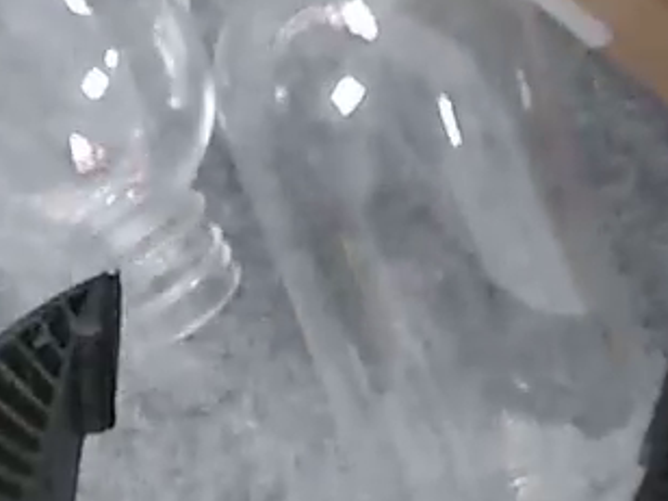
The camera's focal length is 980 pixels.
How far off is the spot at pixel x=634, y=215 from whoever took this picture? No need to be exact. Looks like 16 cm.
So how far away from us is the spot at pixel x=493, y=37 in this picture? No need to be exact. Around 14 cm.
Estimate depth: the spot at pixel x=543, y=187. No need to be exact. Roughly 15 cm from the viewpoint.
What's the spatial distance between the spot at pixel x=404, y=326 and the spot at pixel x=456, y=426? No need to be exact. Approximately 2 cm.
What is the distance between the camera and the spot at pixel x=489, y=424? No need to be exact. Roughly 17 cm.
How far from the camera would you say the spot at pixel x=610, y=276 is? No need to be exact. 16 cm from the camera.
